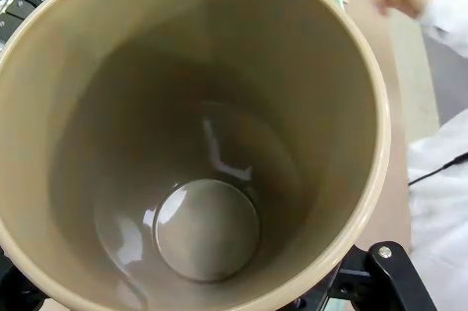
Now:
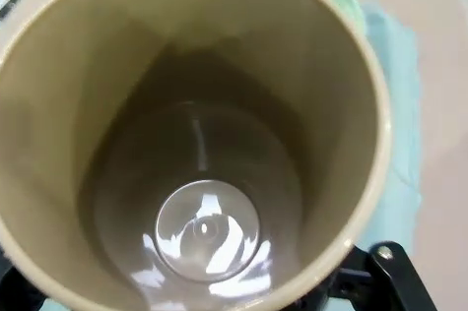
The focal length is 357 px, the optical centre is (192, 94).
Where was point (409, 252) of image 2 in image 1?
hidden
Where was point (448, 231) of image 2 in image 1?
[376, 212]
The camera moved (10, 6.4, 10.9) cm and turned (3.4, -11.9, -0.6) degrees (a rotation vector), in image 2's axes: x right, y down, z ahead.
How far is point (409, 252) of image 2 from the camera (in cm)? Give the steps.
Same point in image 1: hidden, so can't triangulate
Depth ≈ 24.6 cm
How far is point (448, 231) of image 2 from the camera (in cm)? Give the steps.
Same point in image 1: (376, 212)
Lens distortion: too large to triangulate
Depth ≈ 25.2 cm
